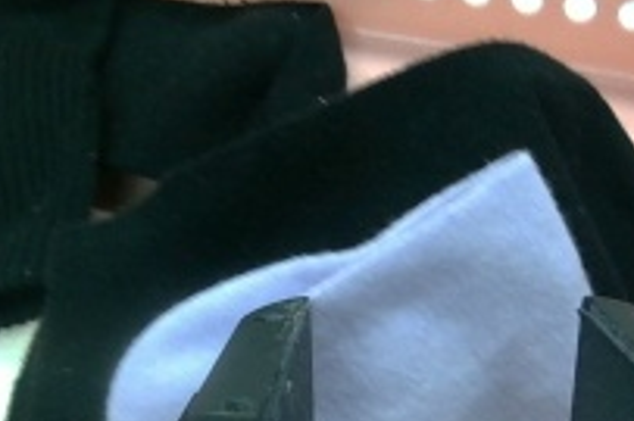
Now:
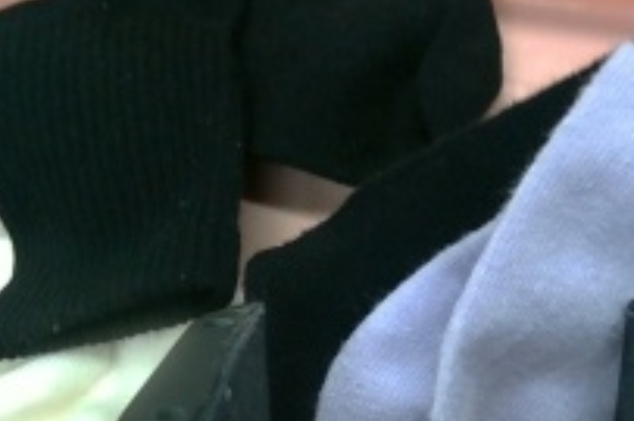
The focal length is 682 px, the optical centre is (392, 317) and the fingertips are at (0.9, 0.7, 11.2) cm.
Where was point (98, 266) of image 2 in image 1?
out of view
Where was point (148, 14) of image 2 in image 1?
[10, 34]
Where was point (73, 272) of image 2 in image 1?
out of view
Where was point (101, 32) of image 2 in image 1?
out of view
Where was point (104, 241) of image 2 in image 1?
out of view
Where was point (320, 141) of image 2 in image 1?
[173, 154]
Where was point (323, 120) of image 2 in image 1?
[177, 134]
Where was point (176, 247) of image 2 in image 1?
[27, 249]
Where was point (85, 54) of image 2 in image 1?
out of view
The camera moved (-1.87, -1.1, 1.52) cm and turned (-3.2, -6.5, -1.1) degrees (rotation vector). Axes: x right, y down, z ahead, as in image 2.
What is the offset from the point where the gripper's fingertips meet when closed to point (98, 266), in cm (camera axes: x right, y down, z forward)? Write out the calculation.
Same point in image 1: out of view, so can't triangulate
Depth by eye ≈ 15.5 cm
Right of the camera = (x - centre x) × depth / focal length = (98 - 392) × 15.5 / 682 = -6.7 cm
Down from the camera = (y - centre y) × depth / focal length = (266 - 317) × 15.5 / 682 = -1.2 cm
Offset = (right, down, depth) - fingertips = (-6.7, -1.2, 15.5) - (0.9, 0.7, 11.2) = (-7.6, -1.9, 4.3) cm
Between the fingers? no
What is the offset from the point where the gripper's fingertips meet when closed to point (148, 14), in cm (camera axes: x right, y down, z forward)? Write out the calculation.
Same point in image 1: (10, 34)
Lens distortion: too large to triangulate
Depth by eye ≈ 18.4 cm
Right of the camera = (x - centre x) × depth / focal length = (148 - 392) × 18.4 / 682 = -6.6 cm
Down from the camera = (y - centre y) × depth / focal length = (14 - 317) × 18.4 / 682 = -8.2 cm
Offset = (right, down, depth) - fingertips = (-6.6, -8.2, 18.4) - (0.9, 0.7, 11.2) = (-7.5, -8.9, 7.2) cm
Between the fingers? no
